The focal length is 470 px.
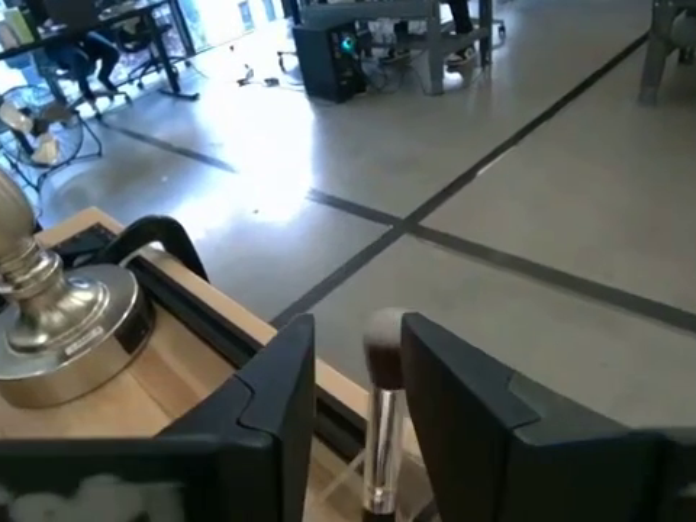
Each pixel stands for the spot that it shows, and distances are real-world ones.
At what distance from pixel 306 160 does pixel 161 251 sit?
2202mm

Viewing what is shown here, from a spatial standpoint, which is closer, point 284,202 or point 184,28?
point 284,202

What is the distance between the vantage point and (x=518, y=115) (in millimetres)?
2519

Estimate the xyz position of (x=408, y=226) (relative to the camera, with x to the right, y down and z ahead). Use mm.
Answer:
(235, -136, 1894)

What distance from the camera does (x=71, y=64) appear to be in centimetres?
363.8

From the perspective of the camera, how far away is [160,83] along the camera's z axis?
4.528m

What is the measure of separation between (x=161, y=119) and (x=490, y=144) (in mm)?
2629

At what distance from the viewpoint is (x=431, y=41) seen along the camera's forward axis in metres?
2.880

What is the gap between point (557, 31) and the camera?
3537 millimetres

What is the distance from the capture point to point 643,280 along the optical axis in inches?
57.12

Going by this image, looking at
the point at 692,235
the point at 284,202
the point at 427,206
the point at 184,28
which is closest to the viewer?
the point at 692,235

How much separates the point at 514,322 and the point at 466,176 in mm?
910

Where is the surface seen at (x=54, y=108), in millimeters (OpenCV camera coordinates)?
(-2108, -1098, 3232)

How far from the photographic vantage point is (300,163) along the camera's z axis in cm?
255.3

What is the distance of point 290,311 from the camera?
5.337ft

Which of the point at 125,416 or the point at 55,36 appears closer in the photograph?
the point at 125,416

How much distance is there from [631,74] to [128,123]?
11.562ft

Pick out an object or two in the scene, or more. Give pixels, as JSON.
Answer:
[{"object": "makeup brush", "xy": [377, 406]}]
